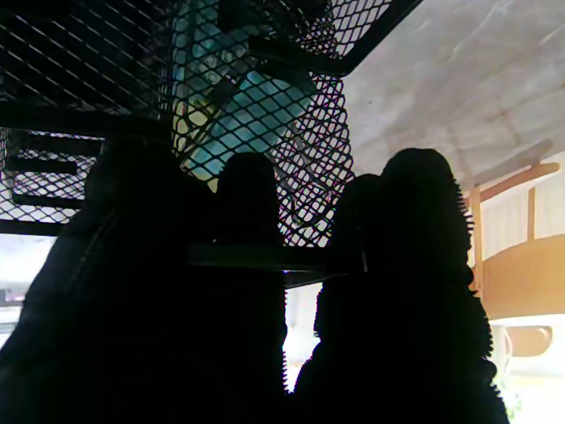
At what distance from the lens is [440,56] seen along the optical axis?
206 mm

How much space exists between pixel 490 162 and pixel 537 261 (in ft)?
0.270

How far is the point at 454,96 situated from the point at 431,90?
1.7 centimetres

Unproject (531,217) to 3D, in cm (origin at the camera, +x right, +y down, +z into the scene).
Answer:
(19.8, 0.4, 36.7)

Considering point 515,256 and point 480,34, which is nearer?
point 480,34

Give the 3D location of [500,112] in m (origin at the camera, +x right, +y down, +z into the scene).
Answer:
(0.128, -0.059, 0.270)

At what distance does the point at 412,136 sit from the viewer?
29.3cm

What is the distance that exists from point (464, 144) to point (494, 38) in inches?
4.89

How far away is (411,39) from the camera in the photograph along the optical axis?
0.192 metres

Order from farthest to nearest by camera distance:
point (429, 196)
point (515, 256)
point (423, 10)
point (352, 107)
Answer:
1. point (515, 256)
2. point (352, 107)
3. point (423, 10)
4. point (429, 196)

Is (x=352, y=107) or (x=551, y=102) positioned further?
(x=551, y=102)

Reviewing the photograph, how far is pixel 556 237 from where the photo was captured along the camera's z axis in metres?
0.340

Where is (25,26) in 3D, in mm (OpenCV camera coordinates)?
(-63, -46, 103)

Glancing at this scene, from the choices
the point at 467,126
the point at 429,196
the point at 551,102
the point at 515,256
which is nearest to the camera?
the point at 429,196

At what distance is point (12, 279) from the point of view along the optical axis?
2.226 ft

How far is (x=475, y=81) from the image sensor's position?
23.3 cm

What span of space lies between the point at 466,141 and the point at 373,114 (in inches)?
3.66

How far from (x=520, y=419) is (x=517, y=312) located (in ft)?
0.250

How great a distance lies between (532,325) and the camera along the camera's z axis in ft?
1.105

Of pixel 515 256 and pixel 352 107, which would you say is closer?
pixel 352 107

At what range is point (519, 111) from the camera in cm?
27.1

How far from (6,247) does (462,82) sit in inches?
19.00

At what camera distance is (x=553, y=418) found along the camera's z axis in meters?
0.307
